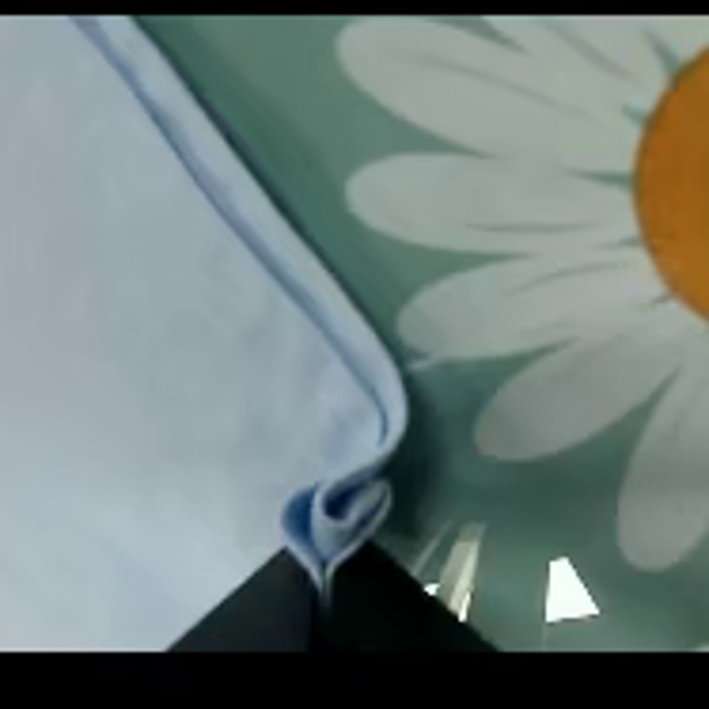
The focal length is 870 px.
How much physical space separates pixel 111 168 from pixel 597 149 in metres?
0.088

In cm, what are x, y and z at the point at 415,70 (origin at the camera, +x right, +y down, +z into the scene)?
(0.9, -4.3, 13.2)

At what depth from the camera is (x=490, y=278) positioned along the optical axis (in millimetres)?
142

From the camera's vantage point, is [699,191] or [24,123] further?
[24,123]

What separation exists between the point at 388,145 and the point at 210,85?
3.4 centimetres

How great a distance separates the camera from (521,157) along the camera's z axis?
131 mm

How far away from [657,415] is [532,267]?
1.20 inches

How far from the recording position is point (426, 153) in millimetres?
138

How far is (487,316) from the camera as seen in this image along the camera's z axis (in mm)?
145

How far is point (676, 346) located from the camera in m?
0.133

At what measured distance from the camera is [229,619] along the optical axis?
0.139 meters

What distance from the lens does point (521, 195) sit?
0.439ft

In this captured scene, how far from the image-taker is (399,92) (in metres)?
0.135

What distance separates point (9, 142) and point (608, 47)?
11.4 centimetres

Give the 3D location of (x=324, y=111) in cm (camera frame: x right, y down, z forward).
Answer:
(-0.5, -3.9, 14.2)

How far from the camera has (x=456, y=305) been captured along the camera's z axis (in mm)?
147

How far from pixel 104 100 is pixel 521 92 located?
0.076 m

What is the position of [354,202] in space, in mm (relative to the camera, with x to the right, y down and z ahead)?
(0, -26, 148)

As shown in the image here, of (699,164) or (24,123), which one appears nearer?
(699,164)
